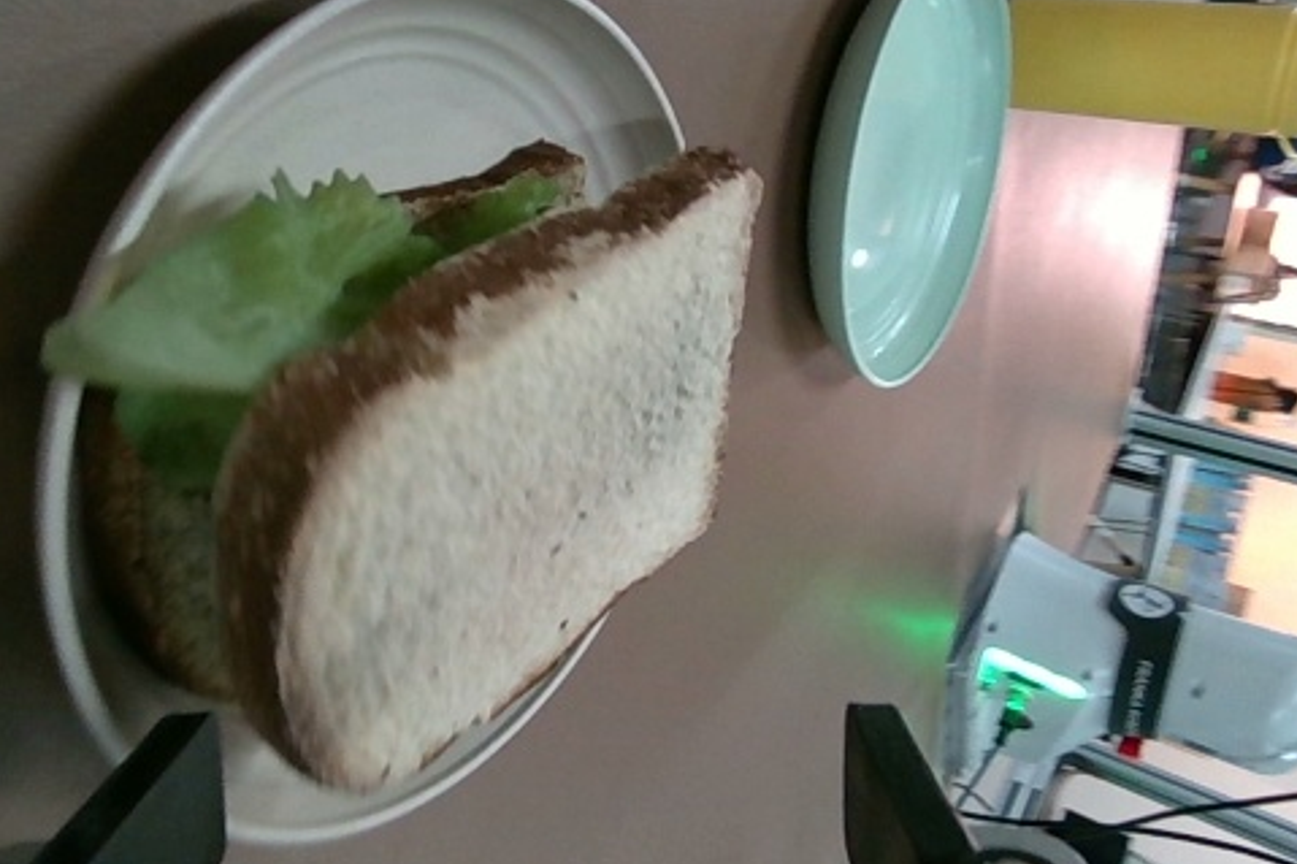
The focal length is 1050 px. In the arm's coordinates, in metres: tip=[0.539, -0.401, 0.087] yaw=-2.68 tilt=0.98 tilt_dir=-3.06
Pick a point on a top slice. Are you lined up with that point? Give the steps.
Top slice: pixel (518, 456)
Going straight down, the gripper lands at: (393, 649)
Error right in the picture ≈ 0.033 m
Error up in the picture ≈ 0.023 m
Picture right, in the arm's axes = (cos(yaw), sin(yaw)) = (cos(-2.68), sin(-2.68)) = (-0.895, -0.445)
Picture up, in the arm's axes = (-sin(yaw), cos(yaw)) = (0.445, -0.895)
Move = error right × picture right + error up × picture up = 0.033 × (-0.895, -0.445) + 0.023 × (0.445, -0.895) = (-0.019, -0.035) m
Target = tip + move = (0.539, -0.401) + (-0.019, -0.035) = (0.520, -0.436) m
Distance to move = √((-0.019)² + (-0.035)²) = 0.040 m
Lined up (within 0.02 m)? 0.040 ≥ 0.02, so no
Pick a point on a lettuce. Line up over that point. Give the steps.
Lettuce: pixel (242, 285)
Going straight down, the gripper lands at: (393, 649)
Error right in the picture ≈ 0.003 m
Error up in the picture ≈ 0.060 m
Picture right, in the arm's axes = (cos(yaw), sin(yaw)) = (cos(-2.68), sin(-2.68)) = (-0.895, -0.445)
Picture up, in the arm's axes = (-sin(yaw), cos(yaw)) = (0.445, -0.895)
Move = error right × picture right + error up × picture up = 0.003 × (-0.895, -0.445) + 0.060 × (0.445, -0.895) = (0.024, -0.055) m
Target = tip + move = (0.539, -0.401) + (0.024, -0.055) = (0.563, -0.456) m
Distance to move = √(0.024² + (-0.055)²) = 0.060 m
Already lined up (within 0.02 m)? 0.060 ≥ 0.02, so no
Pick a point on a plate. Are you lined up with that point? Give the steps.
Plate: pixel (412, 77)
Going straight down, the gripper lands at: (393, 649)
Error right in the picture ≈ 0.075 m
Error up in the picture ≈ 0.082 m
Picture right, in the arm's axes = (cos(yaw), sin(yaw)) = (cos(-2.68), sin(-2.68)) = (-0.895, -0.445)
Picture up, in the arm's axes = (-sin(yaw), cos(yaw)) = (0.445, -0.895)
Move = error right × picture right + error up × picture up = 0.075 × (-0.895, -0.445) + 0.082 × (0.445, -0.895) = (-0.031, -0.107) m
Target = tip + move = (0.539, -0.401) + (-0.031, -0.107) = (0.508, -0.508) m
Distance to move = √((-0.031)² + (-0.107)²) = 0.111 m
Lined up (within 0.02 m)? 0.111 ≥ 0.02, so no
